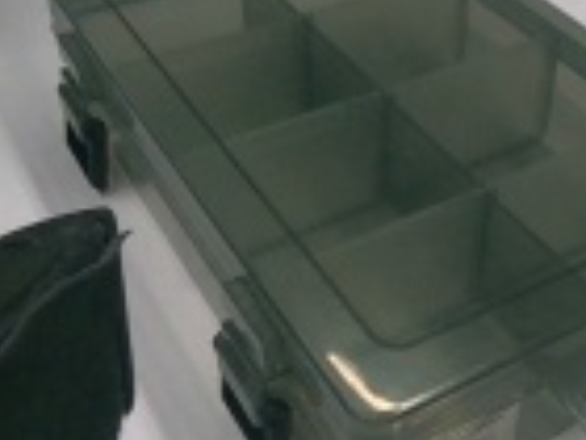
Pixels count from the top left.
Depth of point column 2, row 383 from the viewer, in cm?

7.1 cm.

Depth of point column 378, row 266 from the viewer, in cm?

20.9 cm.

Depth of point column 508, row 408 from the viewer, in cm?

19.0 cm.

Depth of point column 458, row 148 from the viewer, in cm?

28.1 cm.

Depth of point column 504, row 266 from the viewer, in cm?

20.7 cm.

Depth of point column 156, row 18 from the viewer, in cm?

31.3 cm.

